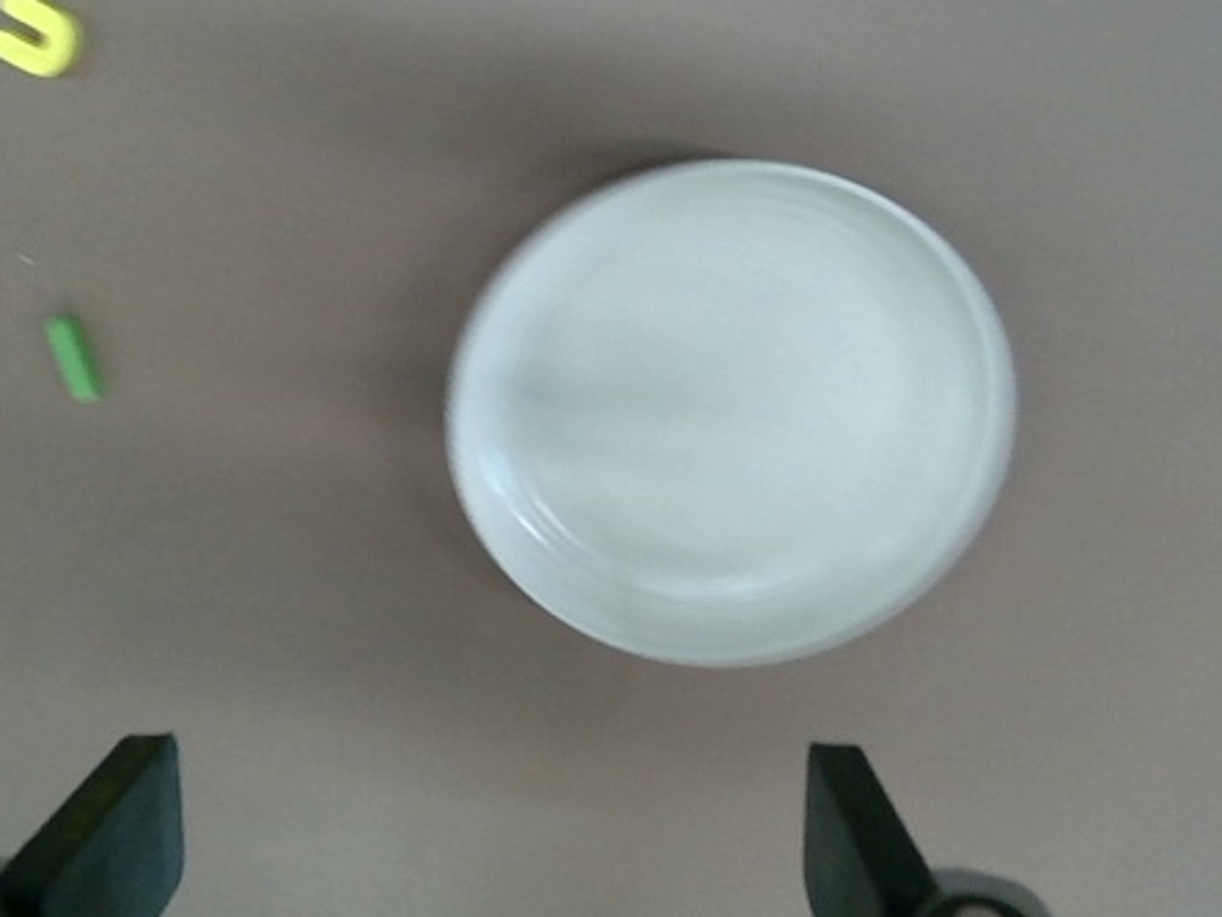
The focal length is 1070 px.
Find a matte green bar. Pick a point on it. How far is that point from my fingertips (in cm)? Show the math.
Where the fingertips would meet: pixel (502, 764), depth ≈ 16.4 cm
Matte green bar: pixel (75, 358), depth ≈ 39.2 cm
Ahead = object depth - fingertip depth = 39.2 - 16.4 = 22.8 cm
Right of the fingertips ≈ -17.3 cm
Down from the fingertips ≈ -6.7 cm
Distance = sqrt(ahead^2 + right^2 + down^2) = sqrt(22.8^2 + (-17.3)^2 + (-6.7)^2) = 29.4 cm
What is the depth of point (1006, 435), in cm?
40.6
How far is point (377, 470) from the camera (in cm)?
41.4
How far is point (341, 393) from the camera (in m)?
0.402
